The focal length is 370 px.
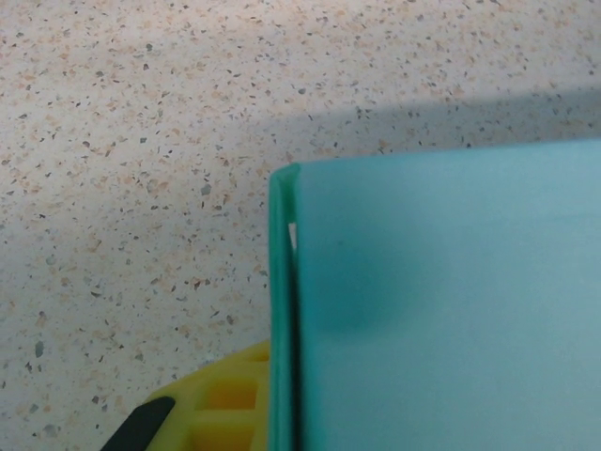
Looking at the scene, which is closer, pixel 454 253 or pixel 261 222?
pixel 454 253

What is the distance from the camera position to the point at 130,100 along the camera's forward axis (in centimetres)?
16.9

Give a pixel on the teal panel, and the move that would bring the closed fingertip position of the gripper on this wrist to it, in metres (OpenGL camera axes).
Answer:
(441, 302), offset (0.013, 0.026, 0.055)

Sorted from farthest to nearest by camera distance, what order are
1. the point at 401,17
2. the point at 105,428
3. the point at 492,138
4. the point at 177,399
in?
the point at 401,17, the point at 492,138, the point at 105,428, the point at 177,399

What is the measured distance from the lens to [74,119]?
0.17 metres

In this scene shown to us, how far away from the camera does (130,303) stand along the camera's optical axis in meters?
0.14

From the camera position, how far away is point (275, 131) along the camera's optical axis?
160 millimetres

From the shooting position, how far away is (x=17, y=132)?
0.17 metres

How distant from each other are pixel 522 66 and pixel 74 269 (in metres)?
0.21

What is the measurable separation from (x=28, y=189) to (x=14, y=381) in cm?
7.7

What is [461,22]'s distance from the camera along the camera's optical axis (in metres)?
0.18

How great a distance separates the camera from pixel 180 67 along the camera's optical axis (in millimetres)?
173

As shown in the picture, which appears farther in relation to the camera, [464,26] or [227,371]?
[464,26]

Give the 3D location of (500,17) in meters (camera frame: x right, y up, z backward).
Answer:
(0.098, 0.101, -0.177)

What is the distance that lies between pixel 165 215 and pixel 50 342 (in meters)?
0.06

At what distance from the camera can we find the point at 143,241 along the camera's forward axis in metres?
0.15

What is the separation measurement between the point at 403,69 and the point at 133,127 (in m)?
0.13

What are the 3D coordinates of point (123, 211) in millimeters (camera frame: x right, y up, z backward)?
(-73, 5, -151)
